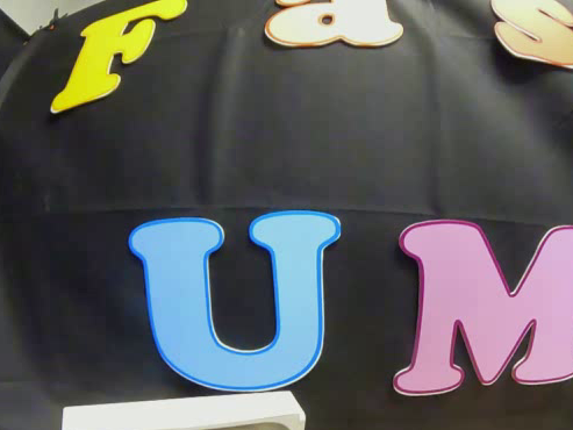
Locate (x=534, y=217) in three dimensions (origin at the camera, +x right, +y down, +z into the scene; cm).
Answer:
(38.7, -1.6, 49.9)

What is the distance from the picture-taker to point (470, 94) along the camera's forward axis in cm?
54.4

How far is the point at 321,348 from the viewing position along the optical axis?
524 millimetres

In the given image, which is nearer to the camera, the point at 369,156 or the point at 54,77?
the point at 369,156

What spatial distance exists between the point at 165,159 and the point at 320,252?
31.7 centimetres

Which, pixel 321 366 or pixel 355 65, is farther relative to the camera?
pixel 355 65

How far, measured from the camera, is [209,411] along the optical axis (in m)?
0.290

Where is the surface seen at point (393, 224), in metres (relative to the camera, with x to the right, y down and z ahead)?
(0.157, 0.013, 0.533)

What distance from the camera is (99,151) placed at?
0.637 metres

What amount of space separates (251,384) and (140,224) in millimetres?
351

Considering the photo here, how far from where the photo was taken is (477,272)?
49.8 cm

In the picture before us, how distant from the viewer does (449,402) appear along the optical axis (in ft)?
1.596

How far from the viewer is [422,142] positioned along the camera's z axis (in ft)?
1.789

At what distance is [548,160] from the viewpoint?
1.666 ft

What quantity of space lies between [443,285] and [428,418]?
0.860ft

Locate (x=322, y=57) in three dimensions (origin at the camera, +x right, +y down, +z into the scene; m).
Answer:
(0.053, -0.318, 0.598)

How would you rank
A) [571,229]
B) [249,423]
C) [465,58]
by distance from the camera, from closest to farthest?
[249,423] → [571,229] → [465,58]

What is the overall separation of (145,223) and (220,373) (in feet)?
1.002

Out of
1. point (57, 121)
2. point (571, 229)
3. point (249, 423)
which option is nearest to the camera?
point (249, 423)

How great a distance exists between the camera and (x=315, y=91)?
1.930 ft

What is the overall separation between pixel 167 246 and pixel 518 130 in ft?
2.017

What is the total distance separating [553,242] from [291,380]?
1.633ft
